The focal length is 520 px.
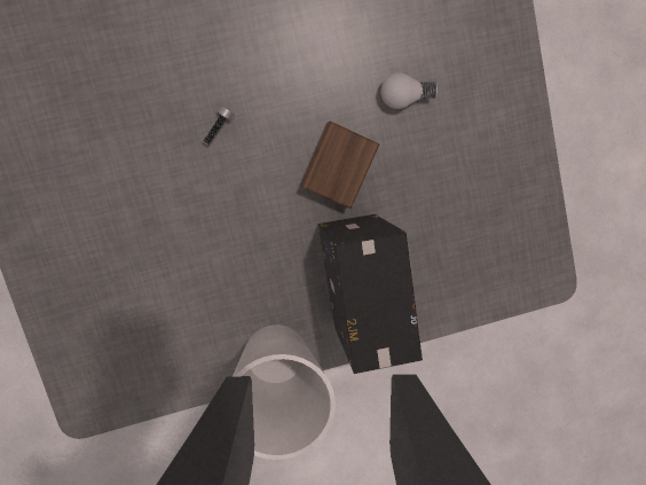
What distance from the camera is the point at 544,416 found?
1.436ft

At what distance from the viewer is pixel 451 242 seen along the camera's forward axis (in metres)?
0.400

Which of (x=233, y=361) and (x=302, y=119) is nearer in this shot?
(x=302, y=119)

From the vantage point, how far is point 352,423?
41.8cm

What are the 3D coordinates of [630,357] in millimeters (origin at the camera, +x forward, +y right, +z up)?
(437, 258, -96)

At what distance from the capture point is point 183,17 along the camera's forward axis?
34.9cm

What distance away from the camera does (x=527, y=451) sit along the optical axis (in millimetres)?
442

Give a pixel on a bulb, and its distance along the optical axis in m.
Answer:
[406, 91], 0.351 m

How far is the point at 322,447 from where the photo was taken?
0.419 metres

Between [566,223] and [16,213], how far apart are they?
406mm

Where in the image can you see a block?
[339,164]

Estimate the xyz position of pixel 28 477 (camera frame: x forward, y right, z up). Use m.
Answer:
(0.395, -0.222, -0.176)

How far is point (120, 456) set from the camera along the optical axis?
1.313ft

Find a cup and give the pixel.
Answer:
[285, 393]

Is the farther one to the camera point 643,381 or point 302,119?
point 643,381

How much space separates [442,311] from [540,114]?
167mm

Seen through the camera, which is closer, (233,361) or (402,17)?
(402,17)

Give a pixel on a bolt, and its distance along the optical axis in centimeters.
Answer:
(218, 124), 35.7 centimeters

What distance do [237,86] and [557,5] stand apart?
0.790 feet

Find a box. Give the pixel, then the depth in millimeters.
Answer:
[371,291], 308 millimeters

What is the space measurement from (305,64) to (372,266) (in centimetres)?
15.7

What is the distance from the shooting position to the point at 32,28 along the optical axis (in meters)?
0.339
